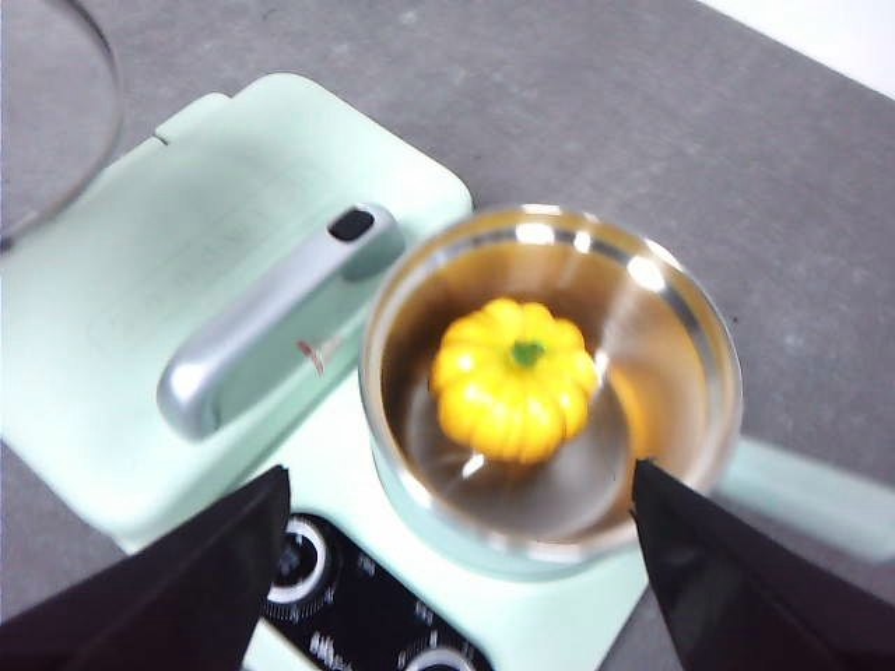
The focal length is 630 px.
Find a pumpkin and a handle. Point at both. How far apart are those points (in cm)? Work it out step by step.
Pumpkin: at (513, 378), depth ≈ 29.2 cm
Handle: at (266, 327), depth ≈ 27.5 cm
Gap across the image ≈ 11.2 cm
Depth gap = 29.2 − 27.5 = 1.7 cm
Total distance = √(gap across the image² + depth gap²) = √(11.2² + 1.7²) = 11.3 cm
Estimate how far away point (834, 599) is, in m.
0.07
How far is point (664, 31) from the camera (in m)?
0.58
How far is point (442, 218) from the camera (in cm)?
35.3
